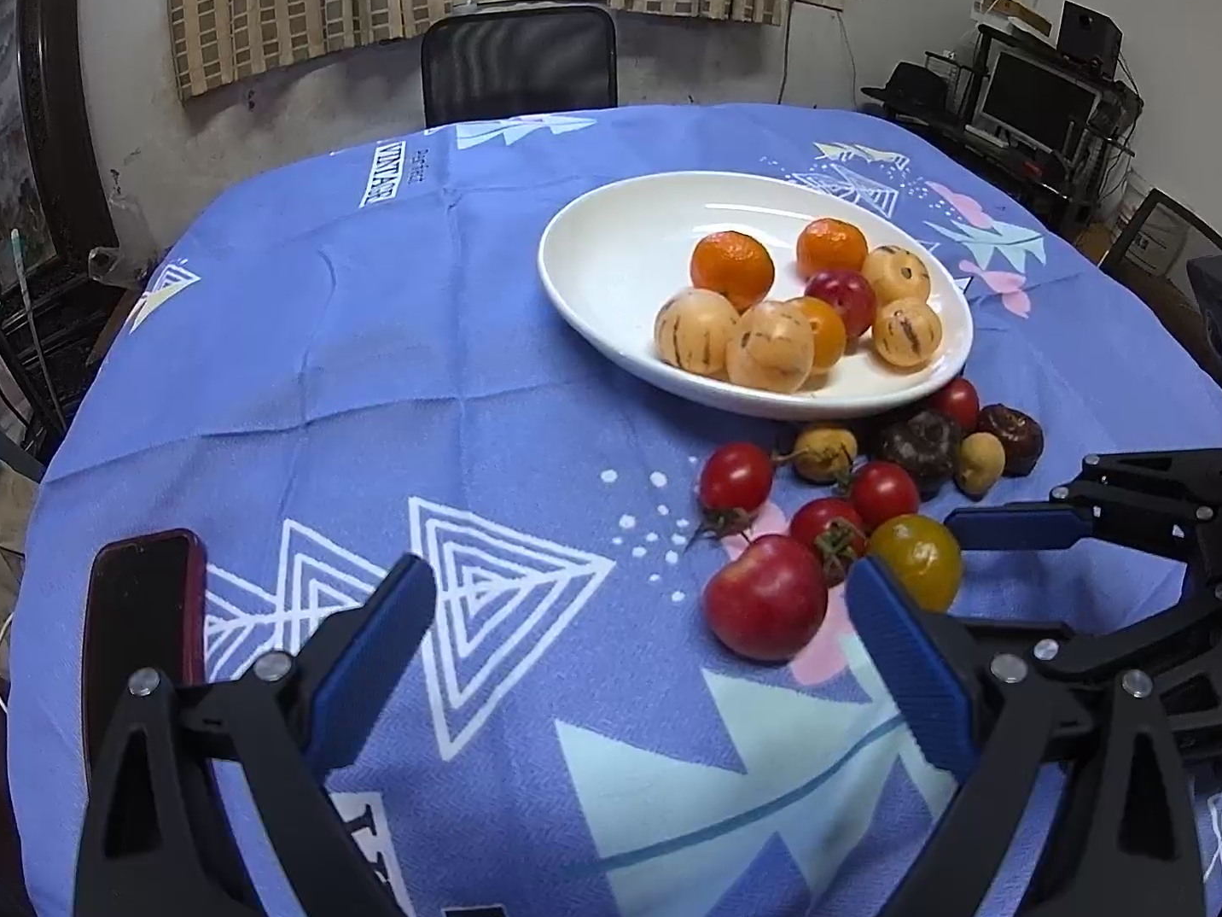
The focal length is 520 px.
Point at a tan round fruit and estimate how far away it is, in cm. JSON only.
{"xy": [769, 354], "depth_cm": 19.7}
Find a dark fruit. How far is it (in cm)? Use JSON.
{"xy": [1021, 435], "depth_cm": 21.2}
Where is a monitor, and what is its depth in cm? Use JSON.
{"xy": [1030, 100], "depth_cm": 113.4}
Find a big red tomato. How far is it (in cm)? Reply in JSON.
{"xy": [765, 604], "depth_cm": 14.7}
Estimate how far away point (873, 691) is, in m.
0.149
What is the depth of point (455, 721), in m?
0.136
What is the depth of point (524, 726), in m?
0.139
